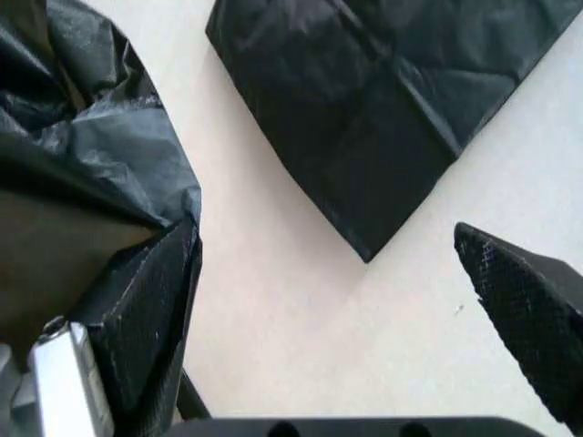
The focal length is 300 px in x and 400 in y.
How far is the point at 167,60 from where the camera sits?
432 mm

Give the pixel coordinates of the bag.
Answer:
(100,156)

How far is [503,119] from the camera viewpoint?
25.3cm

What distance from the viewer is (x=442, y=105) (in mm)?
243

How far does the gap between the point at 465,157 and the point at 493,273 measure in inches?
8.14

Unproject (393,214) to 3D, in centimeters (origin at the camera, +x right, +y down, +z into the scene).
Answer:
(9.9, -0.3, 27.6)

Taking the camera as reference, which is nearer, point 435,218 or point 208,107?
point 435,218

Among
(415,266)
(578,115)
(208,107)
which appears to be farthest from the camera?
(208,107)

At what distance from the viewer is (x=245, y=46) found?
1.085 feet

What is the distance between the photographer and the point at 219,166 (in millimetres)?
416

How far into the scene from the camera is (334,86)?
27.9 cm

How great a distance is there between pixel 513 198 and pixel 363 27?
6.80 inches

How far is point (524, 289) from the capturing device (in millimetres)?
83

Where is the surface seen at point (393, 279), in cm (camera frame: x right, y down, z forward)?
(11.3, 4.8, 31.7)

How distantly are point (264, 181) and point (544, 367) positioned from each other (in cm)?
32.9

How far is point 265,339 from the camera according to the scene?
0.417 m

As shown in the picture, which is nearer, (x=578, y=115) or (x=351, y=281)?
(x=578, y=115)

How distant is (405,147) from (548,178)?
0.383 feet
